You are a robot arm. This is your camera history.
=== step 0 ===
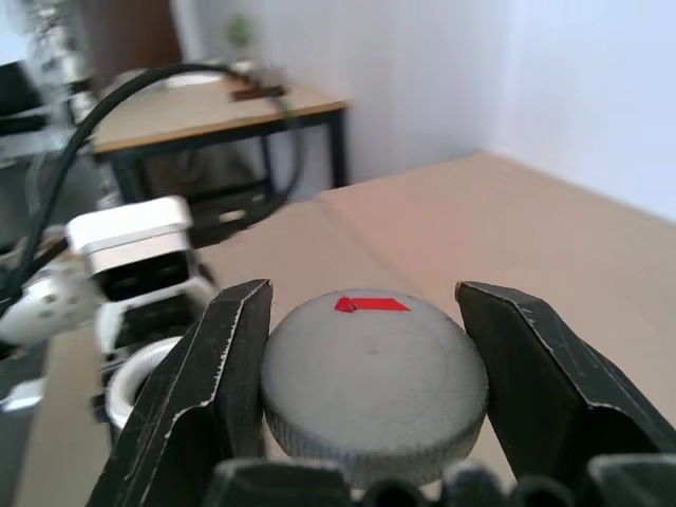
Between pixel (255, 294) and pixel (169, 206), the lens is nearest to pixel (255, 294).
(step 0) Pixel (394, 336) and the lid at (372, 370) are 1 cm apart.
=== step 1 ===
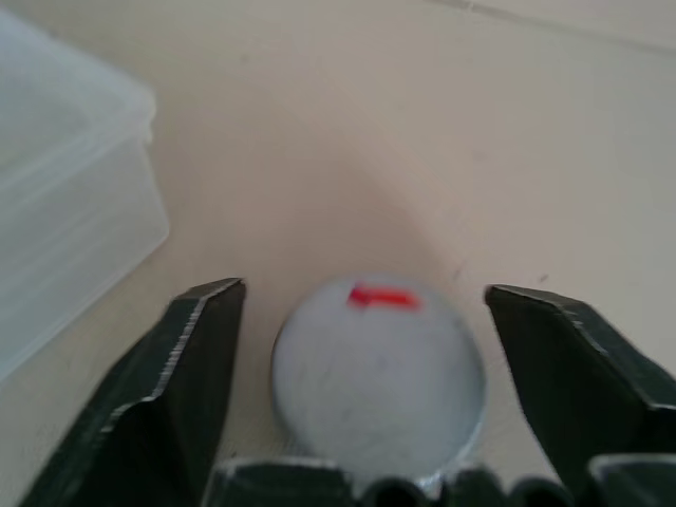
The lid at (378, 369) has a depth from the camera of 8 cm.
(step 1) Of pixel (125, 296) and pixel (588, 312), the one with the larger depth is pixel (125, 296).
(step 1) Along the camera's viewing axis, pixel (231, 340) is 9 cm out.
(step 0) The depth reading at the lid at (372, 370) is 8 cm.
